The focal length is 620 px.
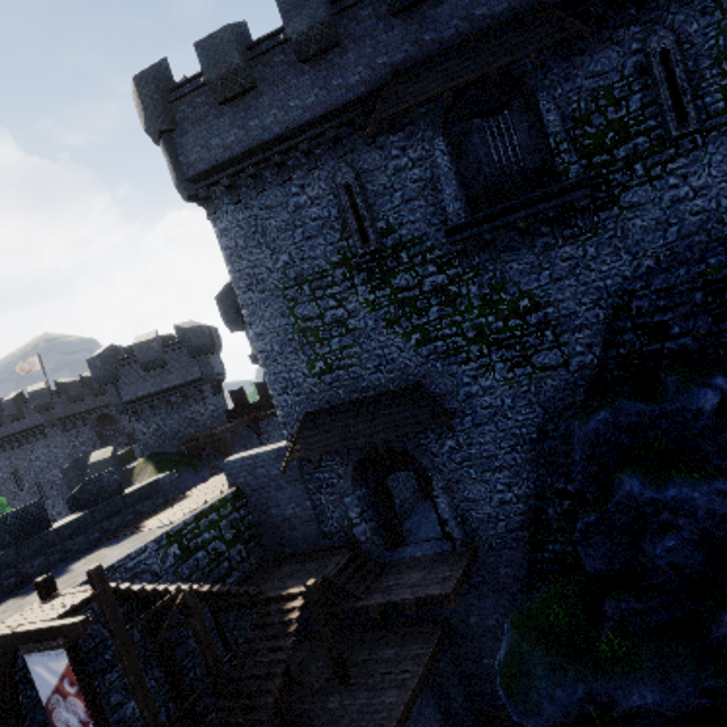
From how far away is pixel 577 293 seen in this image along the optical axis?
17.1 m

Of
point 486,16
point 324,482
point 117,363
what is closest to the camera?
point 486,16

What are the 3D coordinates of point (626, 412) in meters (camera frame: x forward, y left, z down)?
(14.88, -6.58, 1.21)

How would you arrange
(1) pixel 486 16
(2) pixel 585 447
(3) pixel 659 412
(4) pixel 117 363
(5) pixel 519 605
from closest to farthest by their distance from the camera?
(3) pixel 659 412 → (2) pixel 585 447 → (1) pixel 486 16 → (5) pixel 519 605 → (4) pixel 117 363

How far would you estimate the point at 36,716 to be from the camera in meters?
14.7

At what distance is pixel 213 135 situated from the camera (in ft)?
67.1

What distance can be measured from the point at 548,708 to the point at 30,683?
38.8 ft

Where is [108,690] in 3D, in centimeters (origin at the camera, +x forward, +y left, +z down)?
(1633, 633, 827)

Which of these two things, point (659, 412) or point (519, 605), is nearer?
point (659, 412)

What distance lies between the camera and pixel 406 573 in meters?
19.3

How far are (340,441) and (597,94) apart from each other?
12.6 m

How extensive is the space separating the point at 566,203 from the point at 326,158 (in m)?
7.47

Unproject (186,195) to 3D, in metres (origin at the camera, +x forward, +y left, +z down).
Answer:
(21.31, 5.69, -5.50)

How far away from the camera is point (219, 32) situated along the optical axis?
63.0 feet

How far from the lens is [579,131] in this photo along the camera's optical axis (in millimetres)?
16418

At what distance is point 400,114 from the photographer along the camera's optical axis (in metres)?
17.4

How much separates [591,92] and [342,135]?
731 cm

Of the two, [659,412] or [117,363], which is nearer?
[659,412]

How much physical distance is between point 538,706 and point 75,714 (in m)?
9.82

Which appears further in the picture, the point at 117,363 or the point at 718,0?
the point at 117,363

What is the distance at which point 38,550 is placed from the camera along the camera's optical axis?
19591 millimetres

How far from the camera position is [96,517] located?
2160 centimetres

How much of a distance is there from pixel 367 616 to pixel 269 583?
386 cm
